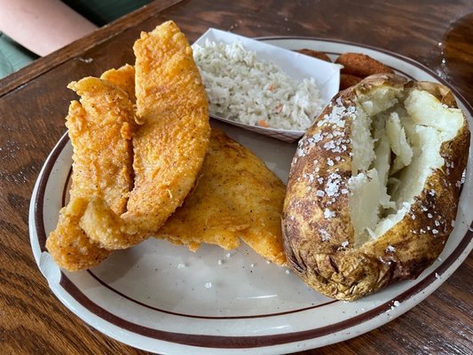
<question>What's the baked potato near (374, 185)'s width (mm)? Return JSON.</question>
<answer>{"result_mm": 98}</answer>
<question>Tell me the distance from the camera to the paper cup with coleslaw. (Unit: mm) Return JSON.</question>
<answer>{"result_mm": 549}</answer>
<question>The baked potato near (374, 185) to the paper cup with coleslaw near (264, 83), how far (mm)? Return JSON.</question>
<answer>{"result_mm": 154}</answer>
